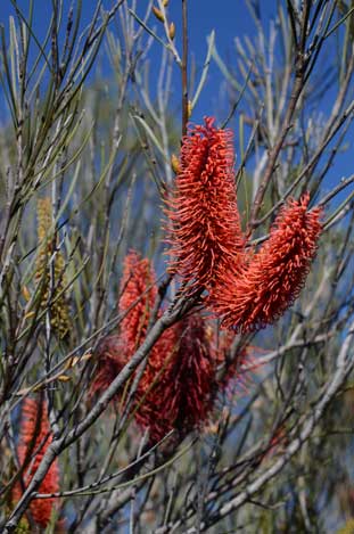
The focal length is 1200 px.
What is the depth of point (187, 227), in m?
0.797
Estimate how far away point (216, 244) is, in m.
0.795
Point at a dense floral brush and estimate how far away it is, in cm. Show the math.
Position in the image: (204, 208)
Edges: (199, 288), (208, 117)
Size in pixels = sqrt((208 - 199)^2 + (288 - 117)^2) = 171 px
Real size ≈ 11.3 cm
Depth = focal length * real size / size in pixels = 1200 * 11.3 / 171 = 79.3 cm
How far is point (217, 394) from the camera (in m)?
1.042
